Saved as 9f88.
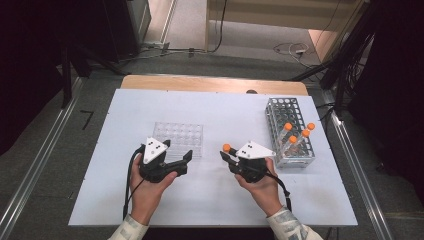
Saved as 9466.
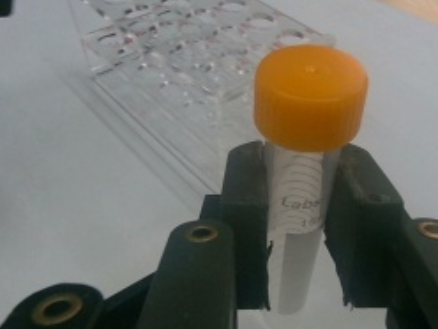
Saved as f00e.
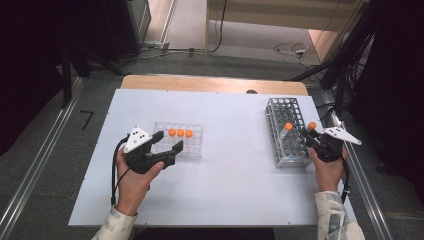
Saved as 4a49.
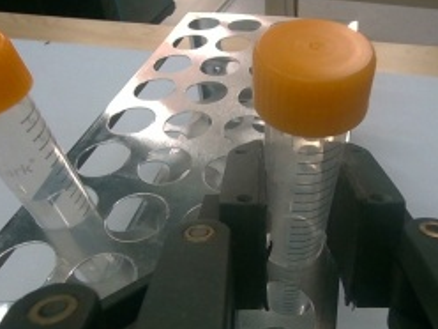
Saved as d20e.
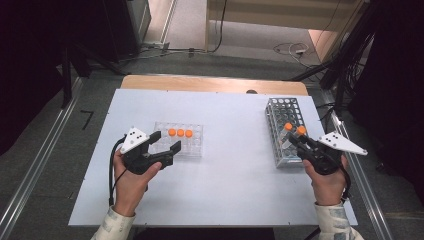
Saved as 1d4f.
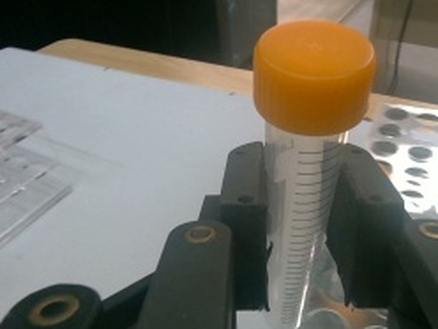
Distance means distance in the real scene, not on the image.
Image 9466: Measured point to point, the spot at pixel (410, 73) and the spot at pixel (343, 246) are 271 mm apart.
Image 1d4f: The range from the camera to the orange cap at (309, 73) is 54 mm.
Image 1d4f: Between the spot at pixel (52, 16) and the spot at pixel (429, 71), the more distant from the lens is the spot at pixel (429, 71).
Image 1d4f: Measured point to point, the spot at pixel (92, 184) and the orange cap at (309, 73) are 341 mm apart.
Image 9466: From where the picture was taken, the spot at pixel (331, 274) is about 186 mm away.
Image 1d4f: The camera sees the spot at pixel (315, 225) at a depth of 81 mm.
